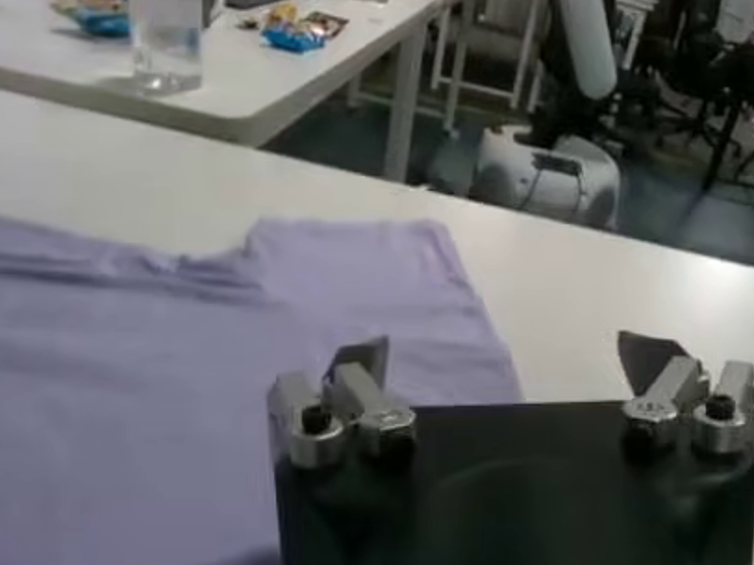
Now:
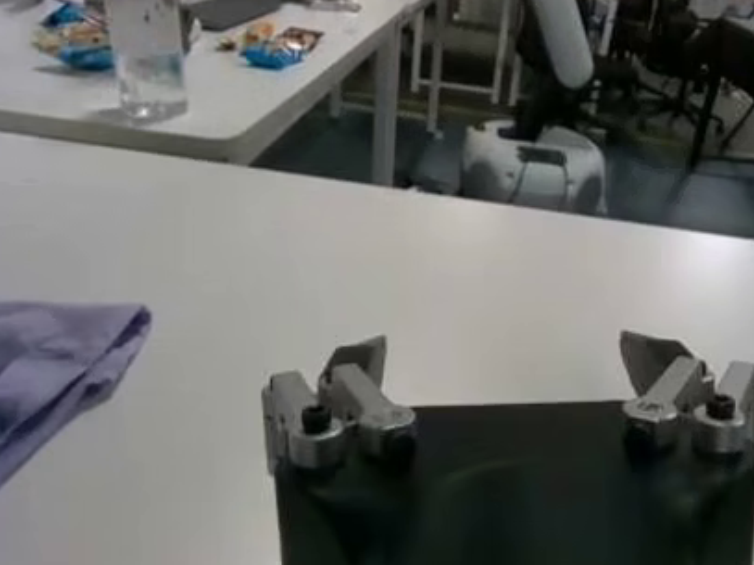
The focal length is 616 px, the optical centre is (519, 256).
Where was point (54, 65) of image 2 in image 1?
[71, 28]
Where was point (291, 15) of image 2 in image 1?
[317, 0]
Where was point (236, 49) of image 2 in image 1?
[257, 28]
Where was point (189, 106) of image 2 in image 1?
[204, 81]
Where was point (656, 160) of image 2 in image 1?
[671, 179]
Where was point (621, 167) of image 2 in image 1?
[635, 183]
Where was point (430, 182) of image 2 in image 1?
[442, 181]
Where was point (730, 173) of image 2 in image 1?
[744, 198]
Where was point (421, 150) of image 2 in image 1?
[436, 148]
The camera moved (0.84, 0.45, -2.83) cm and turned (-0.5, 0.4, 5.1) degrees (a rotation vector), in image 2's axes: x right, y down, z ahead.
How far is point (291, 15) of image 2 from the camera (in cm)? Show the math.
In image 1: (317, 0)
Lens distortion: small
Without the rotation = (317, 0) rotated by (0.5, -0.4, -5.1) degrees = (289, 12)
Disparity in y = 12 - 15 = -3 px, too small to triangulate
Depth ≈ 132.5 cm
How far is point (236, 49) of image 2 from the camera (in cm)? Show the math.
In image 1: (257, 28)
Lens distortion: small
Without the rotation = (257, 28) rotated by (0.5, -0.4, -5.1) degrees = (231, 46)
Disparity in x = 231 - 236 = -5 px, too small to triangulate
Depth ≈ 101.0 cm
